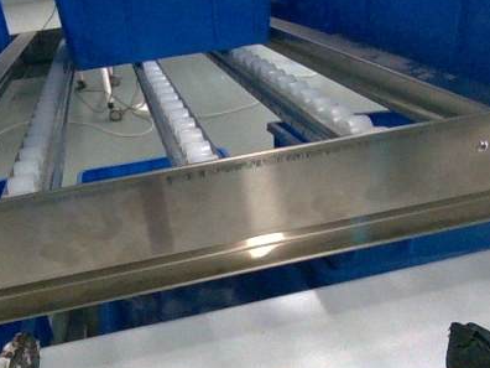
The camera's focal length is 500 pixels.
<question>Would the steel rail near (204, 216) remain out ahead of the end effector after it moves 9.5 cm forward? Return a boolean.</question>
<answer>True</answer>
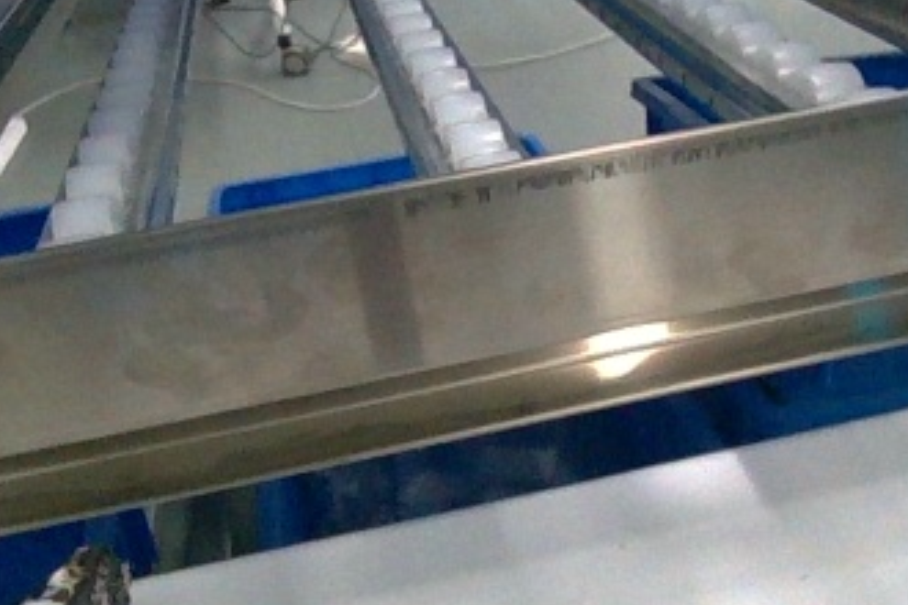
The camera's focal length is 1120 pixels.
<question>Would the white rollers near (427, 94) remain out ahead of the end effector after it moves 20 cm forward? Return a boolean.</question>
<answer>True</answer>
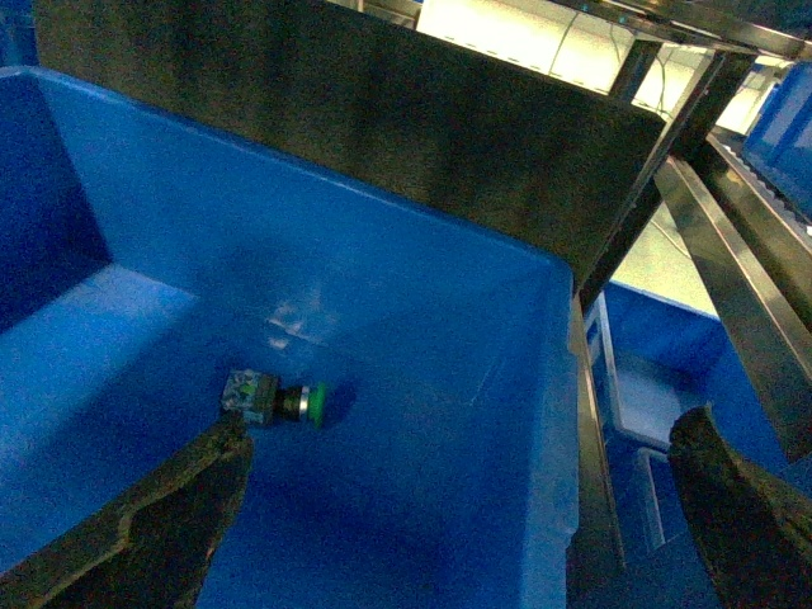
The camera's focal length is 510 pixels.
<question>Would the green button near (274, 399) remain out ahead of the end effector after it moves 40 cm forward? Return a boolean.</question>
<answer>False</answer>
